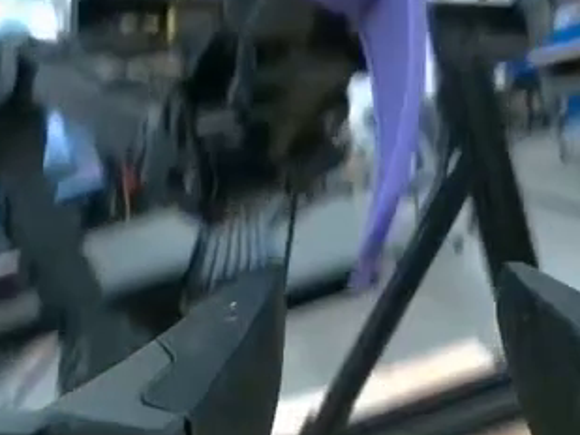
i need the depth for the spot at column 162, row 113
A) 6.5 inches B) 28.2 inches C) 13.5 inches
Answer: C
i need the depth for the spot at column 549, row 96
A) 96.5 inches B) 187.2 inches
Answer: B
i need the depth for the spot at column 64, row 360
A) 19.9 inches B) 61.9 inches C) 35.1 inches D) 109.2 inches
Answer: A
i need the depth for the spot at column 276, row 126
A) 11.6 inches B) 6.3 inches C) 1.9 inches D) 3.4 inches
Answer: A
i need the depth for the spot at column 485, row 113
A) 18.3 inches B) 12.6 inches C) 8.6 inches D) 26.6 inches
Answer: A
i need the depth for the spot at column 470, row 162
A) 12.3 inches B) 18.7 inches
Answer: B
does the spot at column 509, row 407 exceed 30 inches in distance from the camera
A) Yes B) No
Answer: B
